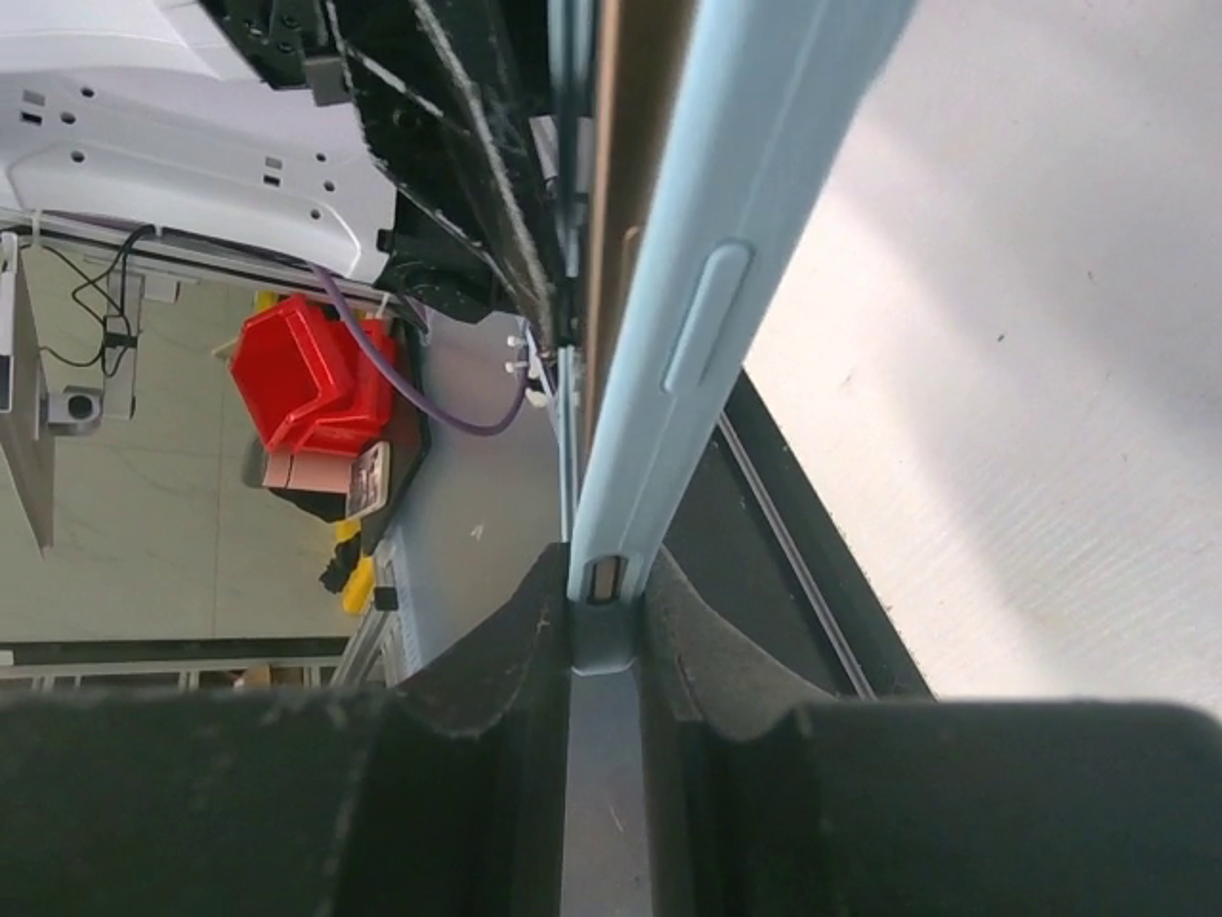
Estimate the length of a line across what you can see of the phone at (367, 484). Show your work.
True size ~ 7.9 cm
Opposite edges: (366, 515), (370, 448)
Apparent size = sqrt((370 - 366)**2 + (515 - 448)**2) = 67 px
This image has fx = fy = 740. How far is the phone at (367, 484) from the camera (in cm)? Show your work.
Depth = focal length * true size / apparent size = 740 * 7.9 / 67 = 87.3 cm
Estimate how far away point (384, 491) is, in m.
0.826
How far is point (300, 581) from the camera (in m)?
2.746
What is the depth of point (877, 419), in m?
0.309
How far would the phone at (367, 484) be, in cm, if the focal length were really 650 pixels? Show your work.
Depth = focal length * true size / apparent size = 650 * 7.9 / 67 = 76.6 cm
